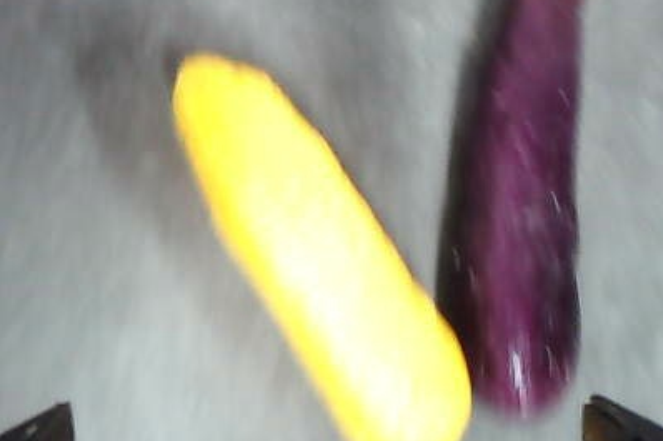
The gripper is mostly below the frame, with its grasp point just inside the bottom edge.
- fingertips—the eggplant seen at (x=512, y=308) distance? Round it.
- Around 12 cm.
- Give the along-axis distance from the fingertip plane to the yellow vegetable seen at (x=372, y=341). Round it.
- Around 9 cm.
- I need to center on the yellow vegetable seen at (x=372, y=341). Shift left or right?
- Right.
